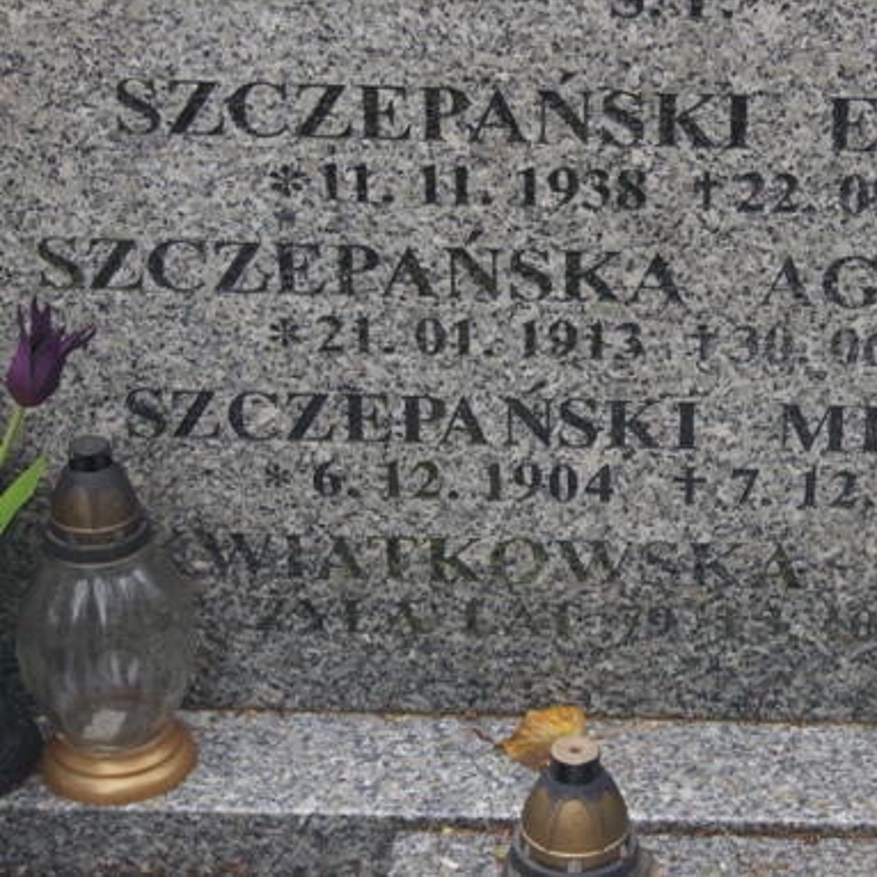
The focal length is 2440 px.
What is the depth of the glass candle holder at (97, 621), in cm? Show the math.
Edges: (106, 439), (106, 805)
Physical span ≈ 27.3 cm
Span in the image = 805 - 439 = 366 px
Distance = focal length × physical span / span in the image = 2440 × 27.3 / 366 = 182.0 cm
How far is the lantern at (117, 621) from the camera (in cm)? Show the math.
Edges: (97, 436), (97, 805)
Physical span ≈ 27.5 cm
Span in the image = 805 - 436 = 369 px
Distance = focal length × physical span / span in the image = 2440 × 27.5 / 369 = 181.8 cm
